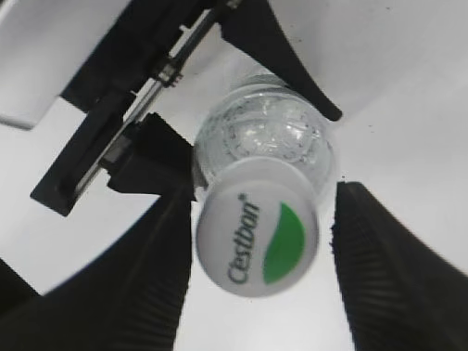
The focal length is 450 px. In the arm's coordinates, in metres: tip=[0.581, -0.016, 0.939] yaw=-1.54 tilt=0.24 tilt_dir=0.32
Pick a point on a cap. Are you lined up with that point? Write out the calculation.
Cap: at (257, 239)
Spot straight below the gripper: (264, 218)
Error right in the picture ≈ -0.001 m
Error up in the picture ≈ 0.001 m
Picture right, in the arm's axes = (cos(yaw), sin(yaw)) = (cos(-1.54), sin(-1.54)) = (0.031, -1.000)
Picture up, in the arm's axes = (-sin(yaw), cos(yaw)) = (1.000, 0.031)
Move = error right × picture right + error up × picture up = -0.001 × (0.031, -1.000) + 0.001 × (1.000, 0.031) = (0.001, 0.001) m
Goal = tip + move = (0.581, -0.016) + (0.001, 0.001) = (0.582, -0.015) m
Length of the move = √(0.001² + 0.001²) = 0.001 m
Lined up (within 0.02 m)? 0.001 < 0.02, so yes
